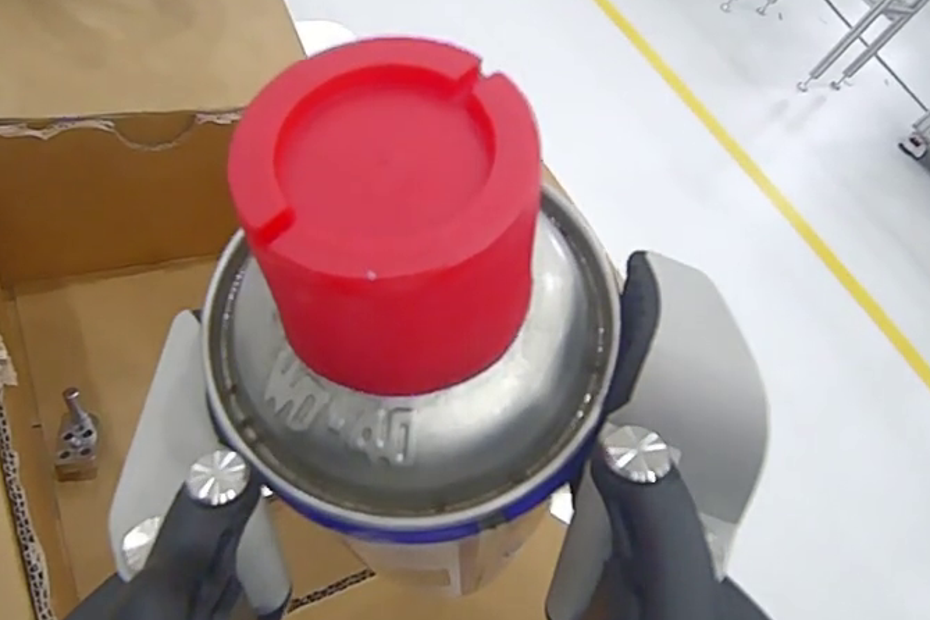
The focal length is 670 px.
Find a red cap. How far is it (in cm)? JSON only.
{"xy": [384, 171], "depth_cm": 7.7}
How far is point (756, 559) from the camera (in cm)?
135.4
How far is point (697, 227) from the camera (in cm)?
194.9
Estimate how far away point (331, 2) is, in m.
1.895
